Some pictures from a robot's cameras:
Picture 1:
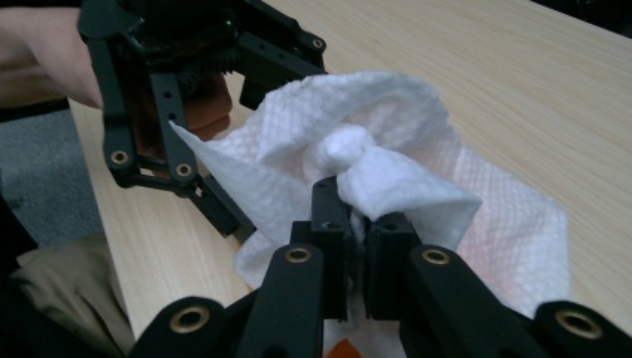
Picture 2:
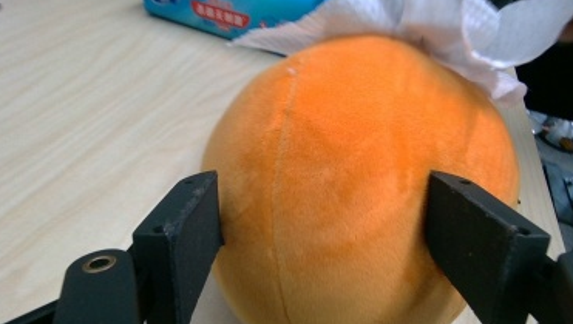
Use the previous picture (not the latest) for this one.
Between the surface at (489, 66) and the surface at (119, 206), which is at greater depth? Between the surface at (119, 206) and the surface at (489, 66), the one that lies farther from the camera is the surface at (489, 66).
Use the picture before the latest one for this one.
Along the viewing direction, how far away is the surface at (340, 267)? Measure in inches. The surface at (340, 267) is at a depth of 3.0 in.
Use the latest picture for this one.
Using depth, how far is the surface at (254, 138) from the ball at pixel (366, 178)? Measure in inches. Straight-line distance, the surface at (254, 138) to the ball at pixel (366, 178): 1.3 in.
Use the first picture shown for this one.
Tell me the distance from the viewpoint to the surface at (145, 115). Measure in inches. Along the camera's viewing axis, the surface at (145, 115) is 5.9 in out.
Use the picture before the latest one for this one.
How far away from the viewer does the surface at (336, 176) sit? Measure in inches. The camera sees the surface at (336, 176) at a depth of 4.0 in.
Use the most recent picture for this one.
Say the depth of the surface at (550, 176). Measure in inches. The surface at (550, 176) lies at roughly 48.4 in from the camera.
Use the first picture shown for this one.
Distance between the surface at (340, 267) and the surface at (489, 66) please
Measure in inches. The direct distance between the surface at (340, 267) and the surface at (489, 66) works out to 14.9 in.
